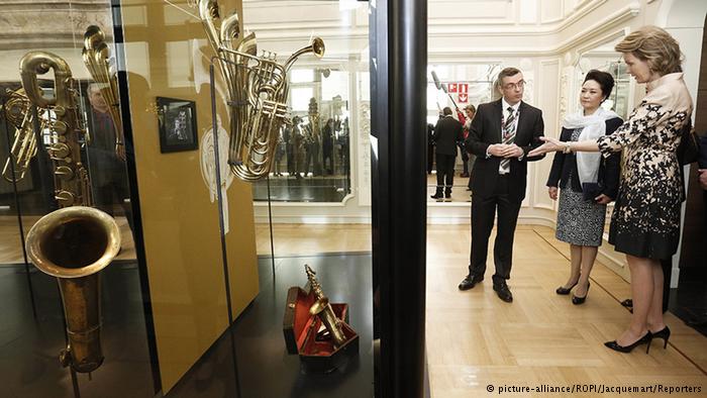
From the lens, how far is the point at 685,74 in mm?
3039

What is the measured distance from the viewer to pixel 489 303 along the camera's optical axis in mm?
3123

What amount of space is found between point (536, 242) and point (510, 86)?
2.38 meters

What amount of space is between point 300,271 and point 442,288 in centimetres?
231

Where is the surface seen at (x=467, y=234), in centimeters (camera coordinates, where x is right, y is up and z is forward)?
(138, -44, 512)

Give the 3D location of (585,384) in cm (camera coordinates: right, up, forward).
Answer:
(118, -94, 214)

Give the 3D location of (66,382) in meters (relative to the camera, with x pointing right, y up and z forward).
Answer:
(-1.01, -0.64, 1.48)

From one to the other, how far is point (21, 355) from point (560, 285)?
349 centimetres

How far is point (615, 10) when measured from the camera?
148 inches

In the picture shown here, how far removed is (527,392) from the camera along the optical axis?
2.09 m

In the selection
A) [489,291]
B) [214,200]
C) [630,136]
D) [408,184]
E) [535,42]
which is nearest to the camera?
[408,184]

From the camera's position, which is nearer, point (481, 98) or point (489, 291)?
point (489, 291)

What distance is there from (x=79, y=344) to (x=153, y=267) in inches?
12.5

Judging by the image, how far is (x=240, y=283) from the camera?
1.46m

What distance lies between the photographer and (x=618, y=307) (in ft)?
9.89

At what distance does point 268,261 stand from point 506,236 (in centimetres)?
226

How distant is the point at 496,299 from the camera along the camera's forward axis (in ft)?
10.5

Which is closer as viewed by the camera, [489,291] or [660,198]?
[660,198]

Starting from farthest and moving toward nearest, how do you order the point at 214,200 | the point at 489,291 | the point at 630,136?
the point at 489,291, the point at 630,136, the point at 214,200

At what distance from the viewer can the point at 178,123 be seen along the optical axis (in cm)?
138

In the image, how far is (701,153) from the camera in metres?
2.41

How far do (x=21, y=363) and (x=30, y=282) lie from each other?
309 millimetres

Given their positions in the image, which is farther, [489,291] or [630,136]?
[489,291]
